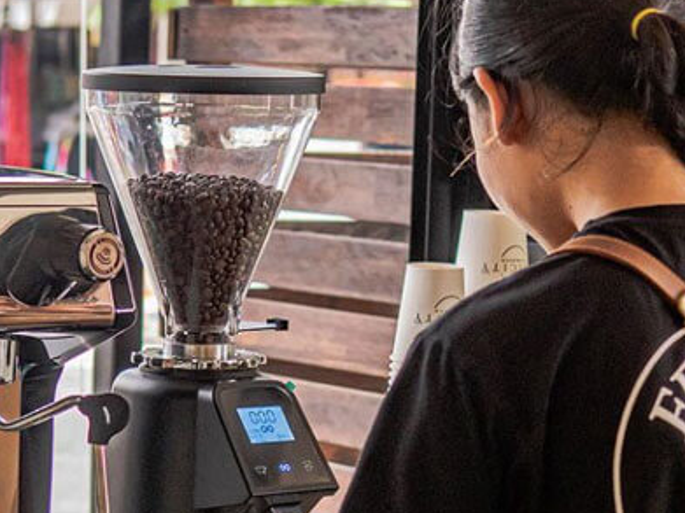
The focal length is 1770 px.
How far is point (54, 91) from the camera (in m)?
3.773
